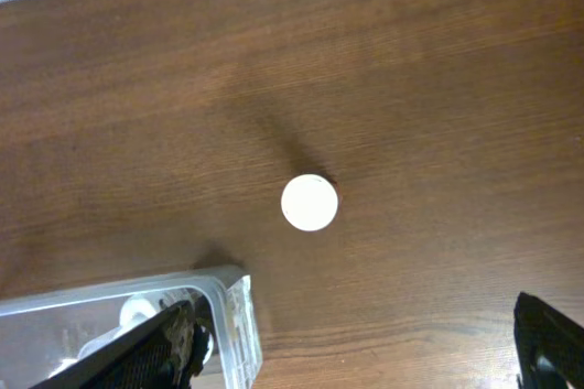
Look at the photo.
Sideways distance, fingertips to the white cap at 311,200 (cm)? Left: 2 cm.
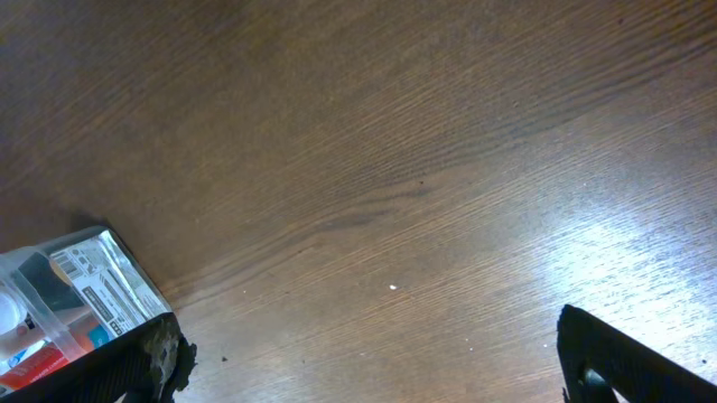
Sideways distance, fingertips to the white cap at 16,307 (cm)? Left: 22 cm.
